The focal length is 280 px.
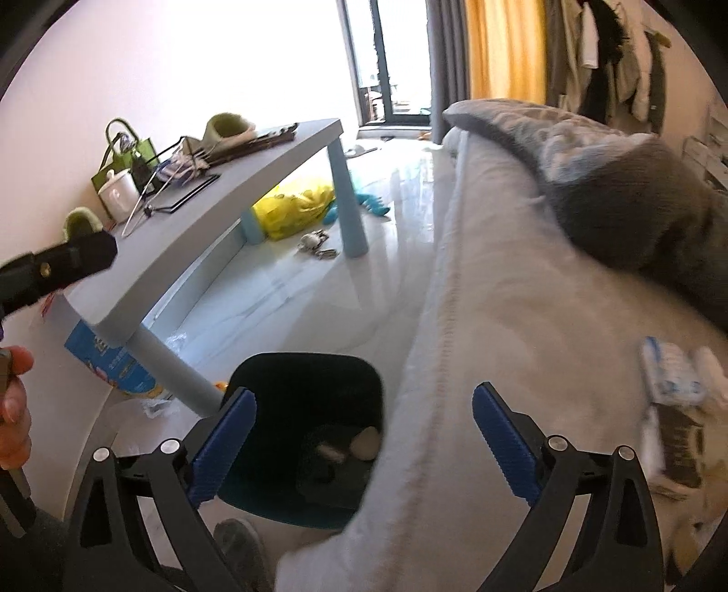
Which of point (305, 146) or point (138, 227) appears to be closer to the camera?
point (138, 227)

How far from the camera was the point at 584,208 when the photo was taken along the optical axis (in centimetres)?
17.2

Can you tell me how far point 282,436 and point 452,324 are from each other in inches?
16.67

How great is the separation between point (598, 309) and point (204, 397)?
53.0 cm

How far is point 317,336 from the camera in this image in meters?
0.738

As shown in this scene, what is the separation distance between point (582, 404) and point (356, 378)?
0.289 metres

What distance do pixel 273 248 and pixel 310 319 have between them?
41.9 cm

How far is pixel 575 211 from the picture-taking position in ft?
0.605

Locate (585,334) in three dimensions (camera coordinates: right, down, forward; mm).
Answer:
(154, 19, 149)

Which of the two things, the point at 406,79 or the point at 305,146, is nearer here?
the point at 305,146

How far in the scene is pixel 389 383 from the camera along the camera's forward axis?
0.621 m

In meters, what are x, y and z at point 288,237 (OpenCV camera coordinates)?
(-0.303, -0.281, 1.066)

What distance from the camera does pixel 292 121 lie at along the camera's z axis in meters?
1.216

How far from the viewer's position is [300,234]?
1066 millimetres

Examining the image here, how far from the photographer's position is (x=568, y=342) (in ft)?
0.488

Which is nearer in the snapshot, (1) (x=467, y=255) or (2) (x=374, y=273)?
(1) (x=467, y=255)

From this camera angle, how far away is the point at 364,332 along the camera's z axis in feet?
2.384
